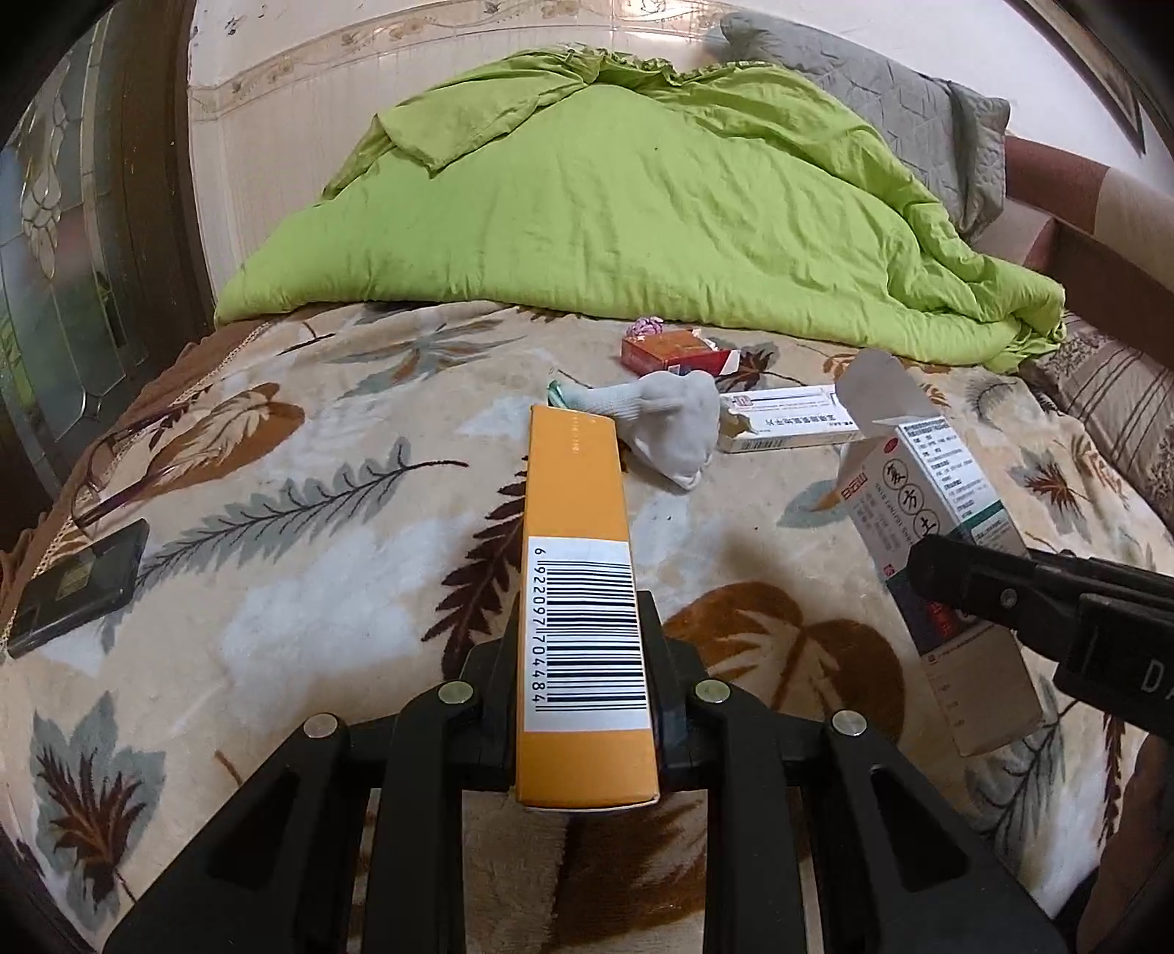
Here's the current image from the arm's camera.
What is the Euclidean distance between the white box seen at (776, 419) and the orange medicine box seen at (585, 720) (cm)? Roughly 25.5cm
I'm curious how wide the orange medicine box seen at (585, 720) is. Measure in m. Roughly 0.023m
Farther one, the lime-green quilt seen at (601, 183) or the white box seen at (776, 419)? The lime-green quilt
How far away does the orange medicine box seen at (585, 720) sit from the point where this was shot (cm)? Roughly 7.2cm
